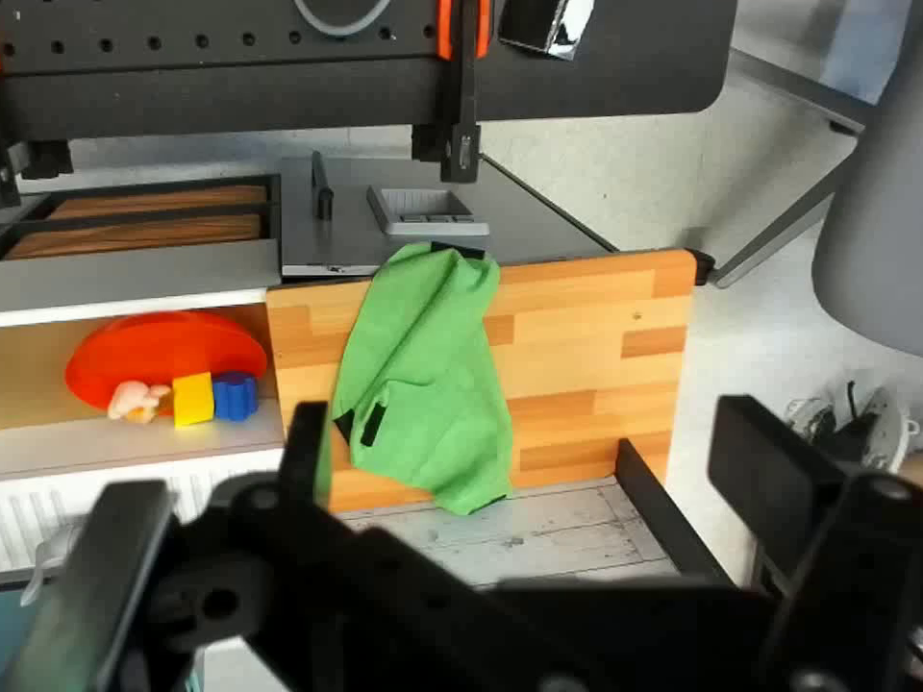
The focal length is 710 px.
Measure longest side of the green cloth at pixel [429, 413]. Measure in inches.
9.4 inches
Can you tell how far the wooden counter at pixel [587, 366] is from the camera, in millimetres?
669 millimetres
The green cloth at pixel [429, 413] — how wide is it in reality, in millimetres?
150 millimetres
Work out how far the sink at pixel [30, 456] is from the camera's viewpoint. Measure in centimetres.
68.9 centimetres
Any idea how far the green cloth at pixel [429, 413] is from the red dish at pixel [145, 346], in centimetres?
27.3 centimetres
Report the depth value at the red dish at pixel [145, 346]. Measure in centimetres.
66.1 centimetres
